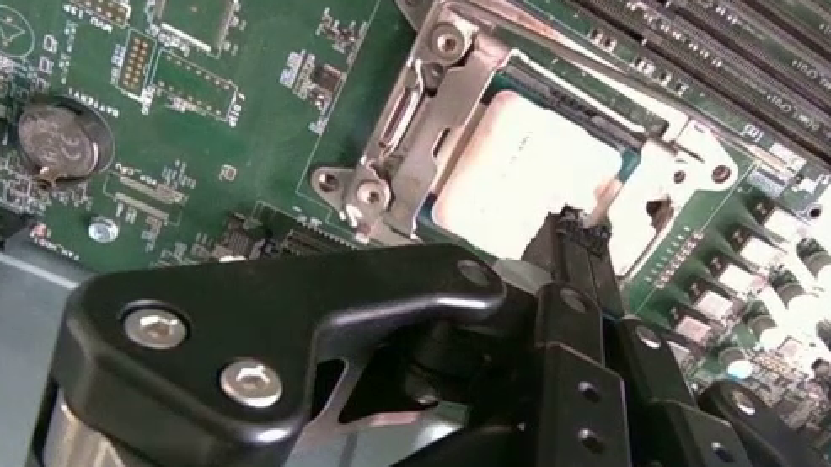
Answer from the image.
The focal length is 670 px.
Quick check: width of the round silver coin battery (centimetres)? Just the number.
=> 2.4
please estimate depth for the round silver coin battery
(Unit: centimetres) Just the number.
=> 17.3
